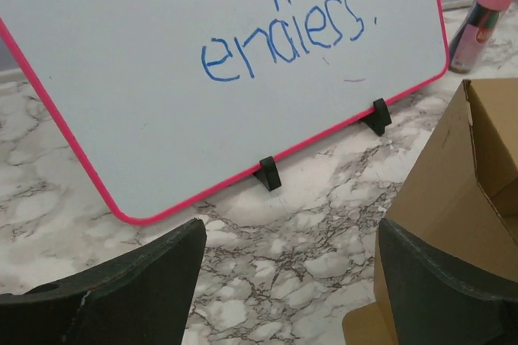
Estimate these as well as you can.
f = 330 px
the whiteboard at (190, 85) is the destination; in depth from the camera, the pink-capped bottle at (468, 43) goes closer
The pink-capped bottle, when compared with the whiteboard at (190, 85) in the photo, sits on the right.
